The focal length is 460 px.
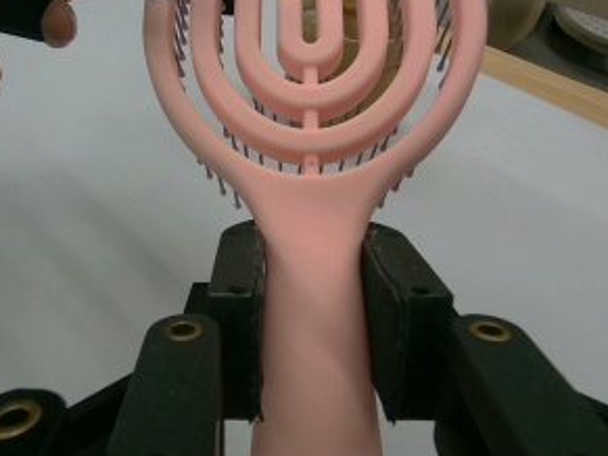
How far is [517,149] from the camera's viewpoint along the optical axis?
1.097ft

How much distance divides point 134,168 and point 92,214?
4.5cm

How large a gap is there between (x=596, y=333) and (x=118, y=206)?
26.8 centimetres

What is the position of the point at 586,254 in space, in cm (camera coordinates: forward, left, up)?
(27.3, -16.1, -1.5)

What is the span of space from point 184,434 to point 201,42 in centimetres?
9.1

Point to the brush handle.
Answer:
(312, 293)

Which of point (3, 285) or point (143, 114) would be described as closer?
point (3, 285)

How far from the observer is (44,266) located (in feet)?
0.767

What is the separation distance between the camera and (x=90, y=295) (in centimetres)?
22.5

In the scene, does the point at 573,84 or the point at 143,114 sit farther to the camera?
the point at 573,84

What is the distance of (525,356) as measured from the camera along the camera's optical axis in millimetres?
68

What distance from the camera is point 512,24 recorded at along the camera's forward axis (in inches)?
62.72

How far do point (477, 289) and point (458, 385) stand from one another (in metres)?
0.191

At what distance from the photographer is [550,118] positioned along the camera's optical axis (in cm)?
36.4

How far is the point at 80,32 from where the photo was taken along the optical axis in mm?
404

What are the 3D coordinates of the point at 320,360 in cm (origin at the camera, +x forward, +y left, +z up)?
(8.8, -0.3, -2.6)

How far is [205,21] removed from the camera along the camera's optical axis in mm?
110

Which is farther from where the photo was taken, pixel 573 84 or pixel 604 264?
pixel 573 84
